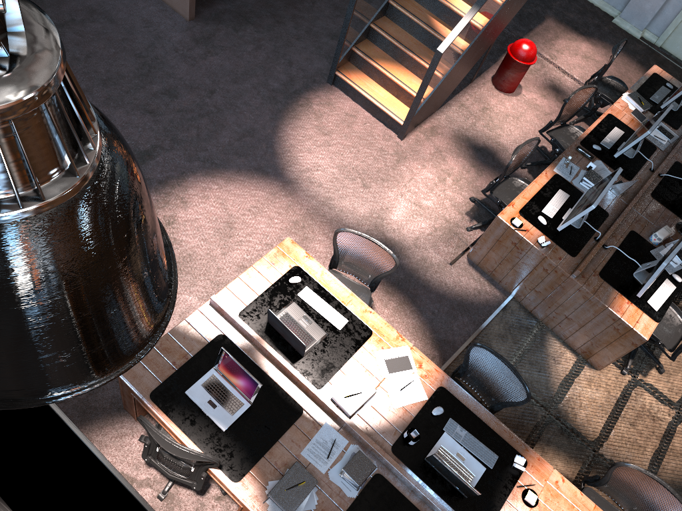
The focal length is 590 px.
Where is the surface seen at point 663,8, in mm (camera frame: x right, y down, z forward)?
(5087, -3901, 9312)

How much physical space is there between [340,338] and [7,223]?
3973mm

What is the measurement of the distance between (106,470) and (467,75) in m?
6.43

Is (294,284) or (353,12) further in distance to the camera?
(353,12)

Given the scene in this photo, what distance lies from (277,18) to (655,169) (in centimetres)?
496

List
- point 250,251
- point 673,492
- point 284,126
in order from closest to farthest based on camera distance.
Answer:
point 673,492 → point 250,251 → point 284,126

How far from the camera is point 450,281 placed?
6.04 metres

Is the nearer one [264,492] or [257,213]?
[264,492]

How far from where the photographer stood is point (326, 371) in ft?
14.4

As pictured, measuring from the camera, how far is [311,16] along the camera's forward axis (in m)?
7.87

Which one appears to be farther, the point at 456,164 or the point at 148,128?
the point at 456,164

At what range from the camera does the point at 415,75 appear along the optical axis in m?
7.02

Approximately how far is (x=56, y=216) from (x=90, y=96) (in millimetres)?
6215

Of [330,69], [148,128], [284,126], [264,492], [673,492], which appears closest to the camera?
[264,492]

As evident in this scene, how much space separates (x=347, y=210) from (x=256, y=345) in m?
2.29

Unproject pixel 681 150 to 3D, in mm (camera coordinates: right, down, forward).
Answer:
(4018, -1240, 6979)

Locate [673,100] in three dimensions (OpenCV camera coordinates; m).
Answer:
(3.97, -1.86, 7.06)

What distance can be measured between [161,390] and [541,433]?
3411 mm

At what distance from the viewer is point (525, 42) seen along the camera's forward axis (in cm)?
749

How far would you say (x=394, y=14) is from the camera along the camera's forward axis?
7033mm

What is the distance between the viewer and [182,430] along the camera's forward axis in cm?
391

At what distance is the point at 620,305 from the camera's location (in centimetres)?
544

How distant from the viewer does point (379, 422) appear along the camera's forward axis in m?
4.28
